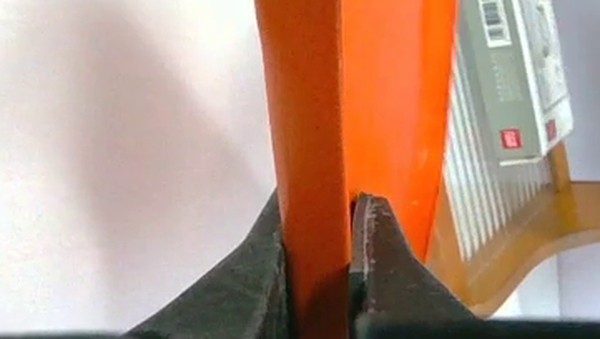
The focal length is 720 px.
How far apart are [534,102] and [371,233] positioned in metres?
0.34

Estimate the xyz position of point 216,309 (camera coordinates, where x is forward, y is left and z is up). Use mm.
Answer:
(89, 10, -17)

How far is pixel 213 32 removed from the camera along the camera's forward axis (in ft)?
1.00

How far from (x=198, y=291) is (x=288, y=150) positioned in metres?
0.02

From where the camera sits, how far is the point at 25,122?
247 mm

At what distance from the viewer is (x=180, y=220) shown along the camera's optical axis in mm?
293

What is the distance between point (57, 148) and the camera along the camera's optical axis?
0.838 feet

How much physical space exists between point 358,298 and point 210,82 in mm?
222

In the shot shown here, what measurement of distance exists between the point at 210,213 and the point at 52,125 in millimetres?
76

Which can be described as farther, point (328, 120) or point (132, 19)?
point (132, 19)

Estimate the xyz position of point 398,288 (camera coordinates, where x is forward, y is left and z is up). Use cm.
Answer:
(9.3, -1.3, -1.5)

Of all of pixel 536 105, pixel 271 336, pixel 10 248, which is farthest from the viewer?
pixel 536 105

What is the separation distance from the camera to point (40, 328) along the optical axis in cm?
25.1

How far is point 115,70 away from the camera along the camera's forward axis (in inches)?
10.69

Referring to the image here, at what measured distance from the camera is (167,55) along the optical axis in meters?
0.29

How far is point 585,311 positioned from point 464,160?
0.642 feet

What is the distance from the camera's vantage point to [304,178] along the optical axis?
0.326 feet

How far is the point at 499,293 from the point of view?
41.3 cm

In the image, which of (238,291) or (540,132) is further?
(540,132)

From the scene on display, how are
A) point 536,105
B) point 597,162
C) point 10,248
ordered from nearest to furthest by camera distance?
point 10,248 → point 536,105 → point 597,162

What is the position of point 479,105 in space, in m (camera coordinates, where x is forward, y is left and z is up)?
(0.451, -0.115, 0.041)

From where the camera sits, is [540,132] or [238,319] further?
[540,132]

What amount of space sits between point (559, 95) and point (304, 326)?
0.40 m
